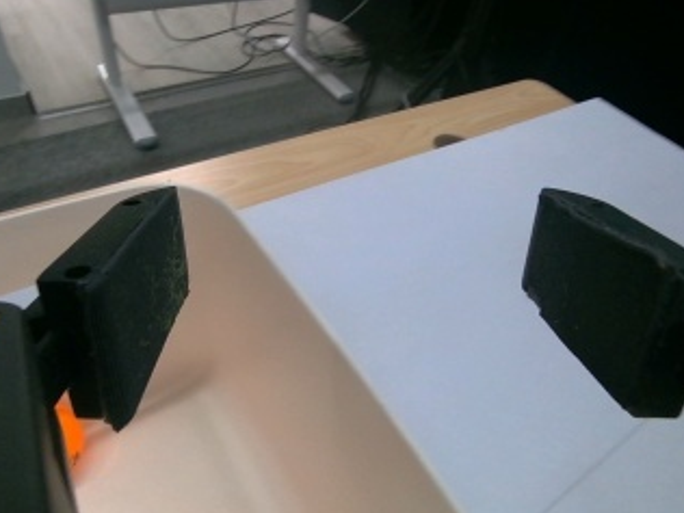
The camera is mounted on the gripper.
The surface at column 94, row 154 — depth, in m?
1.450 meters
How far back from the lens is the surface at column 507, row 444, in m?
0.294 meters
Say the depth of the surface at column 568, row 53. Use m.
1.419 meters
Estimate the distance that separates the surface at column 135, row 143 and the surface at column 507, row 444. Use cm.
148.8 centimeters
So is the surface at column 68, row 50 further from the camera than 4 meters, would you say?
no
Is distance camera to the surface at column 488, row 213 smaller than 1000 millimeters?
yes
